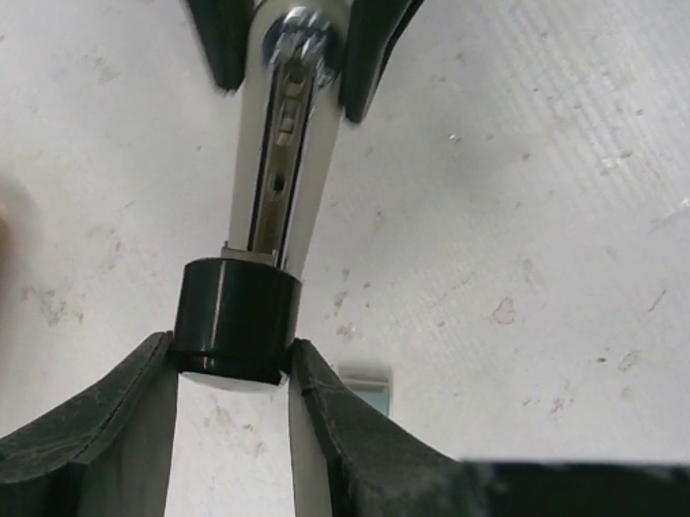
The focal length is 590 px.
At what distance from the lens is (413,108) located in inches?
10.60

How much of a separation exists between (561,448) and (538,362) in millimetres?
46

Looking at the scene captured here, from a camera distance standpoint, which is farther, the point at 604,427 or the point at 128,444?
the point at 604,427

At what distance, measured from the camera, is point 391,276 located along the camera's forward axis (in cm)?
28.7

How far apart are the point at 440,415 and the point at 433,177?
0.386ft

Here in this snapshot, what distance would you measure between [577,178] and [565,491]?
257 mm

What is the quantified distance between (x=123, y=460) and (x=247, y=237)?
4.26 inches

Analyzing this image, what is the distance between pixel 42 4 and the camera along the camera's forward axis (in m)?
0.27

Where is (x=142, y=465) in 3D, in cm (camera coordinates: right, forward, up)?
(-3.3, 9.0, -3.4)

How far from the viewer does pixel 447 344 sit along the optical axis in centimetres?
29.2

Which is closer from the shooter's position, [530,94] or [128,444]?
[128,444]

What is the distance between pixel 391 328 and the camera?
0.959 feet

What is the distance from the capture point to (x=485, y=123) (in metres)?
0.27

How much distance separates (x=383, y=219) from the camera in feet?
0.92

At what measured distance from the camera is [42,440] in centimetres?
7.6

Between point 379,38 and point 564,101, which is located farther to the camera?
point 564,101

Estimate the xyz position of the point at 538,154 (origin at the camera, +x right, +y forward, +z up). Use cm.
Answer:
(8.2, 27.1, 4.4)

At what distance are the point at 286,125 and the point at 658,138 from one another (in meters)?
0.17

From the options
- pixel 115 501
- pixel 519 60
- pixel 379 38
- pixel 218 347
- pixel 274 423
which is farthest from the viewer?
pixel 274 423

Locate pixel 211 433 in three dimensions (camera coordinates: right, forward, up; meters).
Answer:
(-0.073, 0.312, -0.096)

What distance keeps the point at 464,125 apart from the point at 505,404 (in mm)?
134

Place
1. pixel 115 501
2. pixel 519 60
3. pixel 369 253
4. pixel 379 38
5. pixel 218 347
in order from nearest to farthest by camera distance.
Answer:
1. pixel 115 501
2. pixel 218 347
3. pixel 379 38
4. pixel 519 60
5. pixel 369 253

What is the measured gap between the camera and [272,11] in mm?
192
